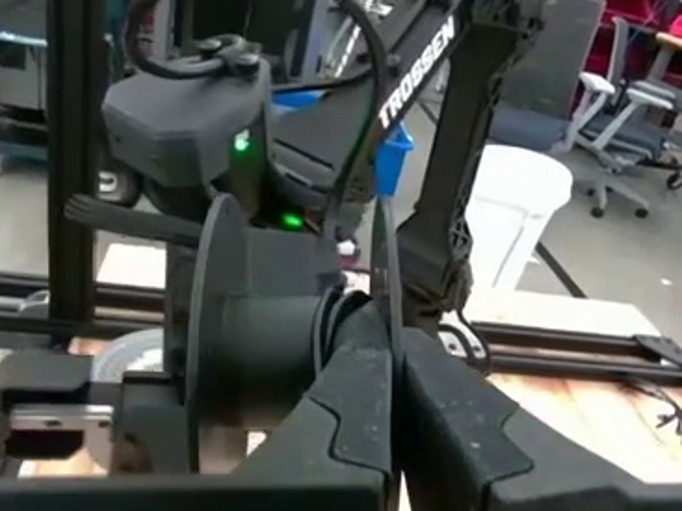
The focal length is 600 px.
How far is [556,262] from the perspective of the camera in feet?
9.337

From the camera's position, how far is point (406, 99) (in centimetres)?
39.2

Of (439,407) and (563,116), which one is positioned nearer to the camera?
(439,407)

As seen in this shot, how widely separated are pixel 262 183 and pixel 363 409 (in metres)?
0.226

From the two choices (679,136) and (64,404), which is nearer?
(64,404)

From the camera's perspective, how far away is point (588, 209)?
353.4 centimetres

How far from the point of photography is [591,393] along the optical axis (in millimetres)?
702

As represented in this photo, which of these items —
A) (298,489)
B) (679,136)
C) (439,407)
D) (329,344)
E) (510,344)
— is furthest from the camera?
(679,136)

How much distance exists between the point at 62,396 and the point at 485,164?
179.9 centimetres

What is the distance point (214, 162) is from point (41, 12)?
2.138m

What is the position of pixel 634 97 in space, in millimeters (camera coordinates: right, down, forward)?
(1655, -891, 3372)

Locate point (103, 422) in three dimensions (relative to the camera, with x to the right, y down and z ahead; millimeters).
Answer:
(-95, 67, 240)

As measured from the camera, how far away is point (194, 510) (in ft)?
0.114

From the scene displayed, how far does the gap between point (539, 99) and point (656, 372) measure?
2472 millimetres

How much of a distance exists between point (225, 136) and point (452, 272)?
412mm

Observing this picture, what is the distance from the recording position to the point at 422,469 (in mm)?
83

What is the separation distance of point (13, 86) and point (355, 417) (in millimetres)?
2636

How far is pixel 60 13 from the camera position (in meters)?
0.445

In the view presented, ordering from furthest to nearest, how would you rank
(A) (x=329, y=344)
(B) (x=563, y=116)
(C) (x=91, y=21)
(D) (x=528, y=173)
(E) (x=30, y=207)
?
(B) (x=563, y=116)
(E) (x=30, y=207)
(D) (x=528, y=173)
(C) (x=91, y=21)
(A) (x=329, y=344)

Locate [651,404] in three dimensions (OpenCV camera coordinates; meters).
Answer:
(0.362, 0.173, 0.702)

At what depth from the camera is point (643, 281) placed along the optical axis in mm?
2866

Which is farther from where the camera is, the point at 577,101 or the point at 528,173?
the point at 577,101

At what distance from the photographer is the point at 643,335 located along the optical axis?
806 mm
